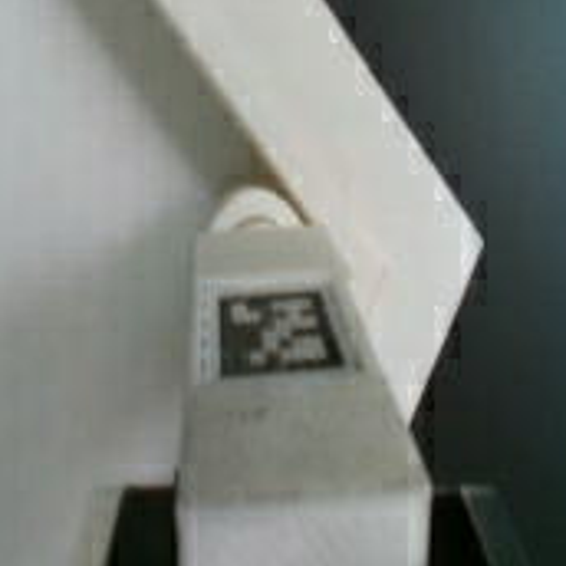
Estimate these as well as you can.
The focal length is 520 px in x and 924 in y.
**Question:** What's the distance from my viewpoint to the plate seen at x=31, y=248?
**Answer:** That's 6.0 inches.

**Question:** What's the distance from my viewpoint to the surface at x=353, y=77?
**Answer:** That's 5.4 inches.

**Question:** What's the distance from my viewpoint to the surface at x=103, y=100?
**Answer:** That's 6.0 inches.

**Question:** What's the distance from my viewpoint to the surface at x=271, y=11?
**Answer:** That's 5.2 inches.

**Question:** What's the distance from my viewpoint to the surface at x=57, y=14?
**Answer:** That's 5.8 inches.

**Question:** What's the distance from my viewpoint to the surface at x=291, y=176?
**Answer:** That's 5.3 inches.

